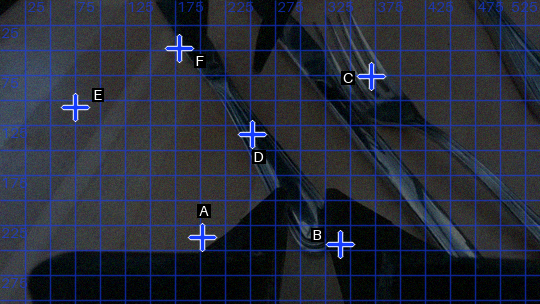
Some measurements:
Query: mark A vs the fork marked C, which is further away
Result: The more distant is the fork marked C.
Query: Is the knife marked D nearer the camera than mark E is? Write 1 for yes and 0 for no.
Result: 1
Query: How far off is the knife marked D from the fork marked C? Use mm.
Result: Straight line: 69 millimeters.
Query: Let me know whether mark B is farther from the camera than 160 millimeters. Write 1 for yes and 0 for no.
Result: 0
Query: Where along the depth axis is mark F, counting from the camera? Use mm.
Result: Its depth is about 170 millimeters.
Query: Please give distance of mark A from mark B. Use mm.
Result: approx 56 millimeters
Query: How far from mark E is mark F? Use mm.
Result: approx 68 millimeters
